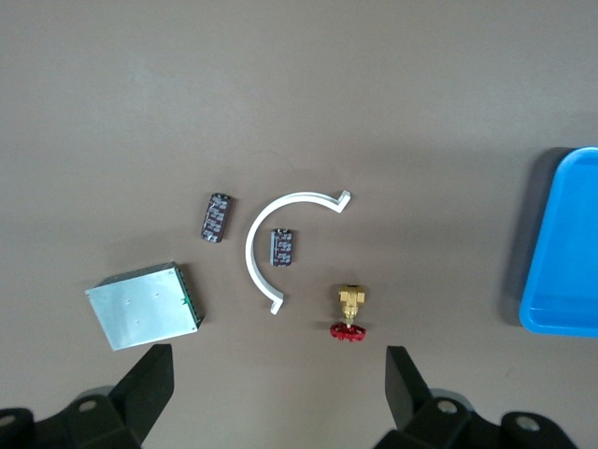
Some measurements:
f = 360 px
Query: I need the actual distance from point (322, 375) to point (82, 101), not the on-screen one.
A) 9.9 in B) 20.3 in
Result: B
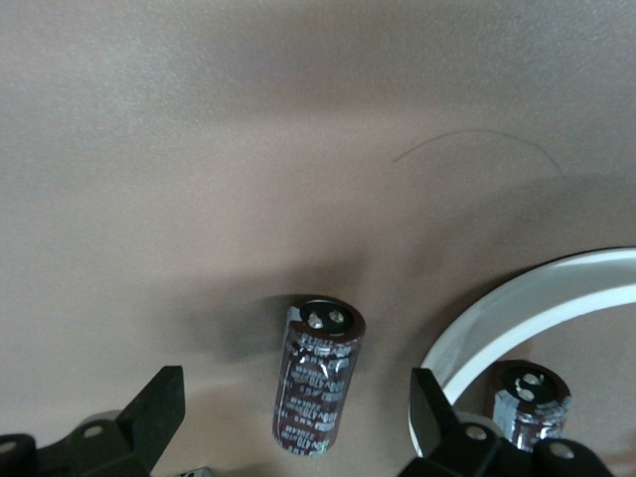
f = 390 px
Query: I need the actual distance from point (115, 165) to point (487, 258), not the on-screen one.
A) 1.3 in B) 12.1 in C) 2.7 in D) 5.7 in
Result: D
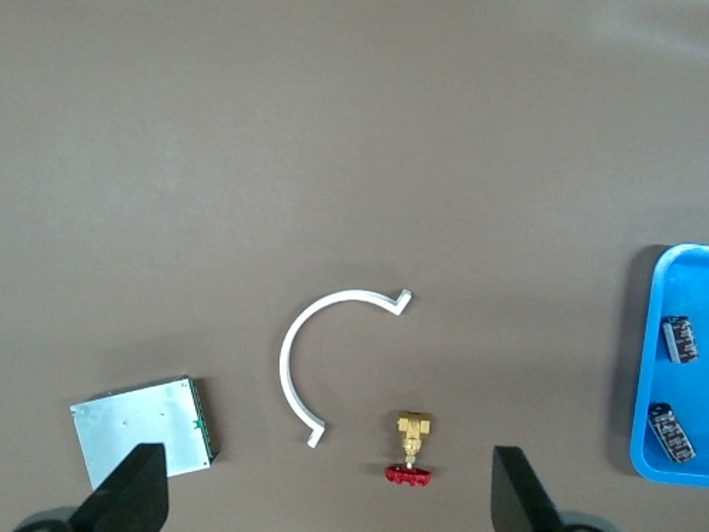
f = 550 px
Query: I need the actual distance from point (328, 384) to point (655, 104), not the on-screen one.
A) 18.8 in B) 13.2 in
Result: A
